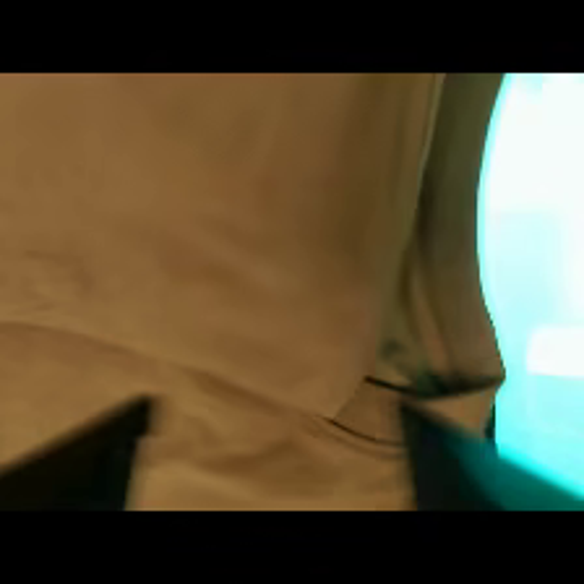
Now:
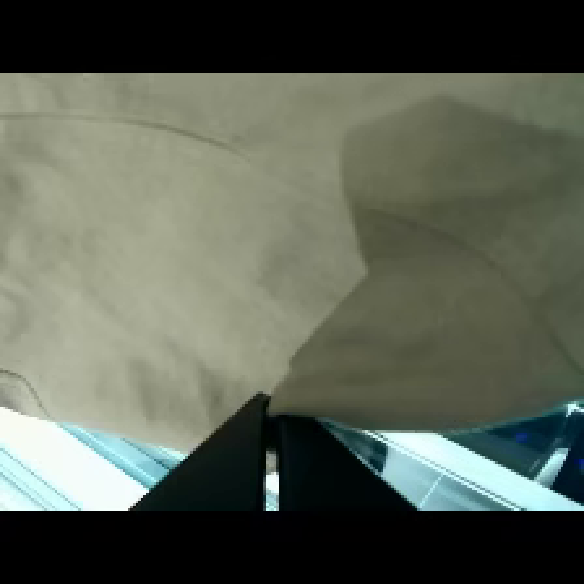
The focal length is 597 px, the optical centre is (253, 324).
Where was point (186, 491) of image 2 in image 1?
on the gripper
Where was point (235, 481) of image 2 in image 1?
on the gripper
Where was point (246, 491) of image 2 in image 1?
on the gripper
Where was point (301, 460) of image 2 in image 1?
on the gripper
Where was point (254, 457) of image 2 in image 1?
on the gripper
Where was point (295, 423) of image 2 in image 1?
on the gripper
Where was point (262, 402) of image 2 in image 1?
on the gripper
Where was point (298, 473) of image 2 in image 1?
on the gripper
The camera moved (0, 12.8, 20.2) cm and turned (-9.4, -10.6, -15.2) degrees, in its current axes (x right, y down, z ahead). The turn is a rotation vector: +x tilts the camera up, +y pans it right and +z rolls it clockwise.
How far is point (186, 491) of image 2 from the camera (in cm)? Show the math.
Same point in image 1: it moves with the camera, so can't triangulate
Depth ≈ 10.9 cm
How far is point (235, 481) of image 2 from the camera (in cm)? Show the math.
Same point in image 1: it moves with the camera, so can't triangulate
Depth ≈ 11.3 cm
